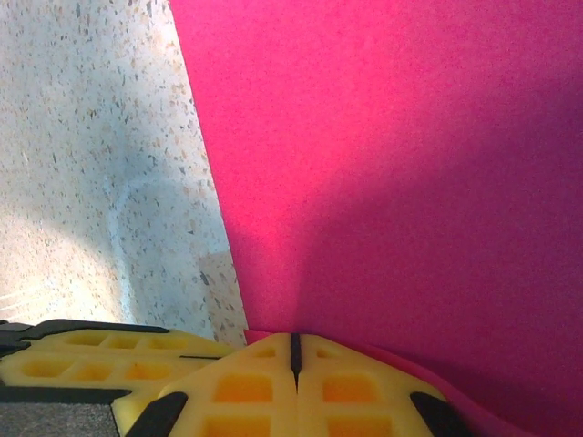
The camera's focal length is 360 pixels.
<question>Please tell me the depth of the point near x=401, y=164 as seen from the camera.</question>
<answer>about 0.065 m</answer>
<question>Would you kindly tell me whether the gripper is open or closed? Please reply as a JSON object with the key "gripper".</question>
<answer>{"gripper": "closed"}</answer>
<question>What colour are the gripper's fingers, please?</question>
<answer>Yellow and black</answer>
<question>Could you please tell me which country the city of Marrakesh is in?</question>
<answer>Marrakesh is in Morocco.</answer>
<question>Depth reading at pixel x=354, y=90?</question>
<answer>about 0.067 m</answer>
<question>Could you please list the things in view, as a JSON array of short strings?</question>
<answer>["pinkish-red sheet", "speckled pale surface", "yellow and black gripper fingers"]</answer>
